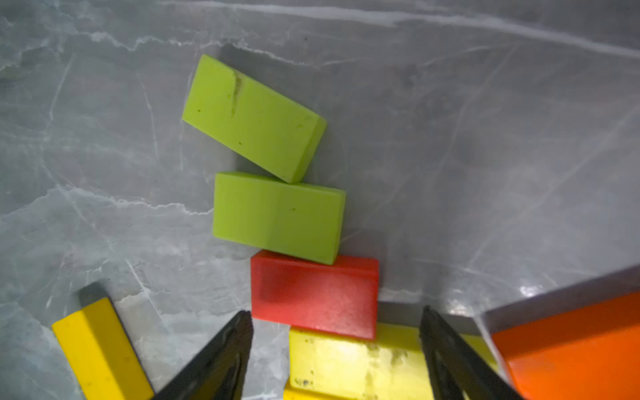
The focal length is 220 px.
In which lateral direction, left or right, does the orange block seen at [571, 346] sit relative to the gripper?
right
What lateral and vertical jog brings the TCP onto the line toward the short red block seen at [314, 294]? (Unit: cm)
0.6 left, 0.5 up
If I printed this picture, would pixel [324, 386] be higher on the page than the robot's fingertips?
no
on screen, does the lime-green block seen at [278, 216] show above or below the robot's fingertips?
above
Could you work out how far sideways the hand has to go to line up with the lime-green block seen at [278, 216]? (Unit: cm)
2.3 left
